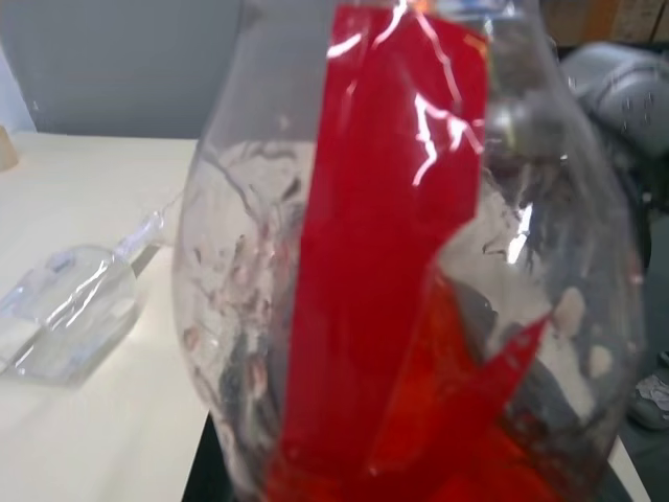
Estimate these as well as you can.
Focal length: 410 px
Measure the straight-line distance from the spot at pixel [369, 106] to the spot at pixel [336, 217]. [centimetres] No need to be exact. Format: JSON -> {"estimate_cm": 3}
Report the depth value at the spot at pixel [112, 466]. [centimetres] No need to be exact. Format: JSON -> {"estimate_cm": 22}
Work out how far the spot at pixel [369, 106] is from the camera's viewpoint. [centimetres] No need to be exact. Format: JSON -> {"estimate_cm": 10}
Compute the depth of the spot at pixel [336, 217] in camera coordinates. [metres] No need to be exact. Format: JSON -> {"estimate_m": 0.09}
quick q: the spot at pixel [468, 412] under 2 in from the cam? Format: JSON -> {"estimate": false}
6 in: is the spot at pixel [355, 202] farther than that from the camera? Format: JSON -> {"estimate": false}
